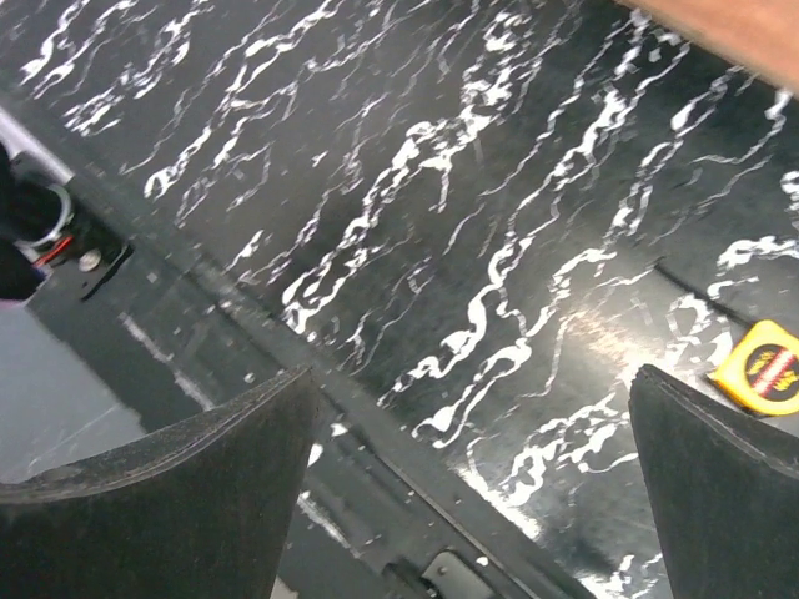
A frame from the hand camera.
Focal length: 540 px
Is 13 cm more than the distance from the fingertips to the yellow tape measure near (768, 377)? Answer: nope
